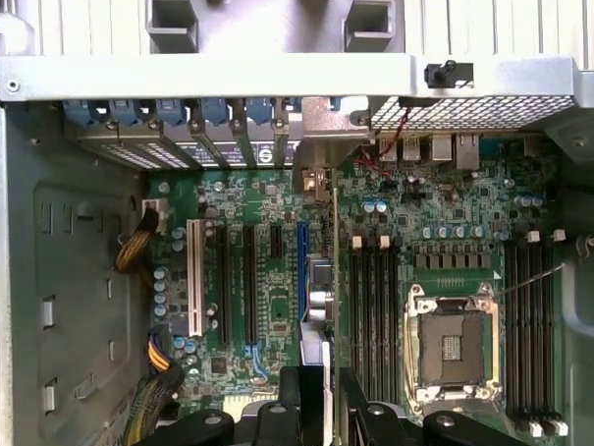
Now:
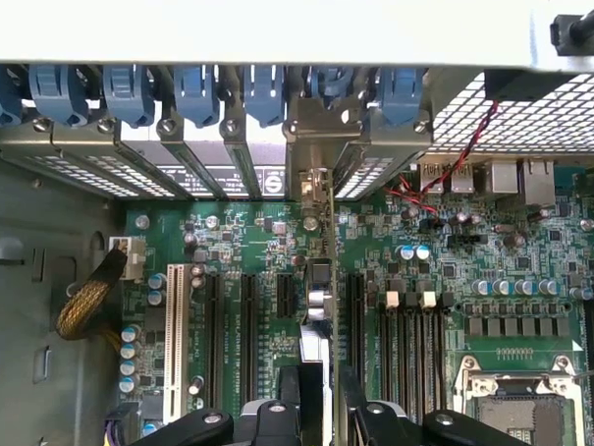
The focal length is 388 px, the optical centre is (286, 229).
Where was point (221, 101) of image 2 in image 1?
[230, 107]
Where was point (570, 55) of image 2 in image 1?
[435, 87]
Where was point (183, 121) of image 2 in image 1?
[204, 120]
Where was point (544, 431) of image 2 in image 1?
[469, 337]
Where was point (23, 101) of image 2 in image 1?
[98, 109]
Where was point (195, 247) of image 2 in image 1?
[206, 206]
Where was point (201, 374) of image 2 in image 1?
[215, 302]
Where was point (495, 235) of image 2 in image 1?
[438, 192]
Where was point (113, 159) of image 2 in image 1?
[154, 144]
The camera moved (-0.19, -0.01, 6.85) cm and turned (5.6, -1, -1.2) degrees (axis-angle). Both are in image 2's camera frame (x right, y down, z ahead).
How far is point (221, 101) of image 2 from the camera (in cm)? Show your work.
In image 1: (230, 107)
Lens distortion: small
With the camera's turn undone = (230, 107) rotated by (-5.6, 1, 1.2) degrees = (240, 147)
Parallax in y = 147 - 101 = 46 px
Pixels from centre = 147 - 229 = -82 px
Depth = (focal length × move down - pixels from centre × move ahead) / parallax = (388 × (-0.01) - (-82) × 6.85) / 46 = (-3.88 - (-561.7)) / 46 = 557.82 / 46 = 12.1 cm
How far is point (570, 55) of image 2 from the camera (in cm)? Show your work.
In image 1: (435, 87)
Lens distortion: small
With the camera's turn undone = (435, 87) rotated by (-5.6, 1, 1.2) degrees = (441, 131)
Parallax in x = 441 - 570 = -129 px
Pixels from centre = 441 - 286 = 155 px
Depth = (focal length × move right - pixels from centre × move ahead) / parallax = (388 × (-0.19) - 155 × 6.85) / (-129) = (-73.72 - 1061.75) / (-129) = -1135.47 / (-129) = 8.8 cm
